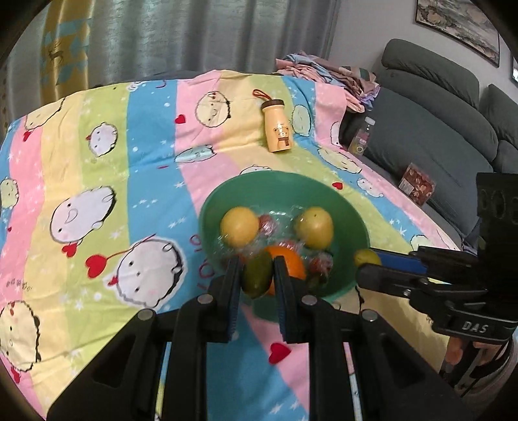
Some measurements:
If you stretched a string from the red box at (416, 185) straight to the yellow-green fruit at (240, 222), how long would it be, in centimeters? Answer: 60.8cm.
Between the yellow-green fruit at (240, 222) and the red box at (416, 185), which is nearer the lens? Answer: The yellow-green fruit.
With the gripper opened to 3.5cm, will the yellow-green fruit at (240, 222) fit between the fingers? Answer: No.
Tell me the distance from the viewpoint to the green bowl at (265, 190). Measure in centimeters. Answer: 30.1cm.
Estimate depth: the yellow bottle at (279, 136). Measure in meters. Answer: 0.475m.
